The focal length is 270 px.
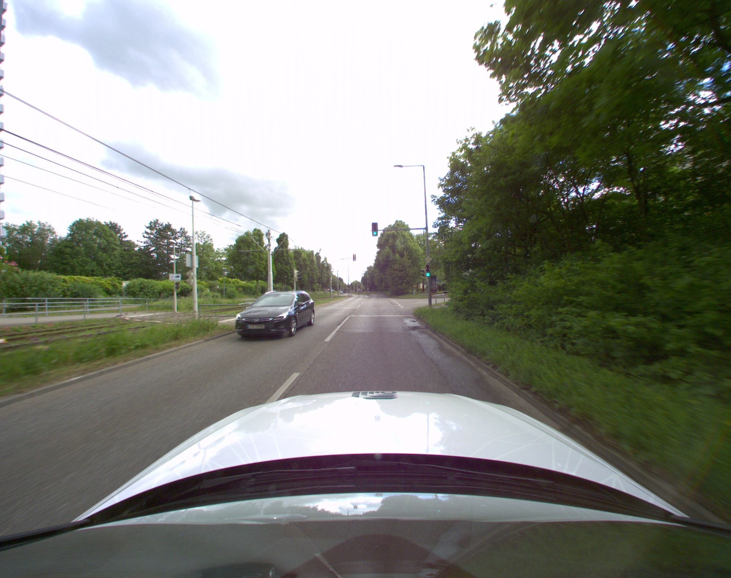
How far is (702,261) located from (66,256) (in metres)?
94.0

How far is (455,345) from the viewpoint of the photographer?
7.01m

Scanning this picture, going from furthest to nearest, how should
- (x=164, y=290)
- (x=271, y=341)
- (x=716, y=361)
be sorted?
(x=164, y=290) → (x=271, y=341) → (x=716, y=361)

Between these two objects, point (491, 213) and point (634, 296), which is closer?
point (634, 296)

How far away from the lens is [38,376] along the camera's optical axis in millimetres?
4443

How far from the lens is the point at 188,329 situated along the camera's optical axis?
838cm

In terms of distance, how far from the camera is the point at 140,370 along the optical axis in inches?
208

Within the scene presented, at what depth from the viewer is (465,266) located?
15882 mm

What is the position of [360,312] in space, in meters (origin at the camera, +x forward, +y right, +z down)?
(18.21, -0.69, 1.62)

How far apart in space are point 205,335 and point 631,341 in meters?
10.2

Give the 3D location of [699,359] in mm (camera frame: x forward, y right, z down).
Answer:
(3388, 4076, 884)

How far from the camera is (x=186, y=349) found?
23.5 ft

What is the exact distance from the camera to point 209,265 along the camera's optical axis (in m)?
68.2

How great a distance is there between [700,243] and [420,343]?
596 centimetres

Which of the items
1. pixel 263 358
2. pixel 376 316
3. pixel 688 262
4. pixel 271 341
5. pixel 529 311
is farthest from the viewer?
pixel 376 316

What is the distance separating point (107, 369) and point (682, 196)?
1729cm

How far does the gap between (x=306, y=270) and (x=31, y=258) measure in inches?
2668

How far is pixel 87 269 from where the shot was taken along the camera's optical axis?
62.9 meters

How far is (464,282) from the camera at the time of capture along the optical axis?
12.2 metres

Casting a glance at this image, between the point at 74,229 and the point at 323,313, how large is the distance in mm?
84079

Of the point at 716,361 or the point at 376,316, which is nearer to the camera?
the point at 716,361

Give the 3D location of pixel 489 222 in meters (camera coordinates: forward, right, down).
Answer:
(8.74, 3.80, -2.05)
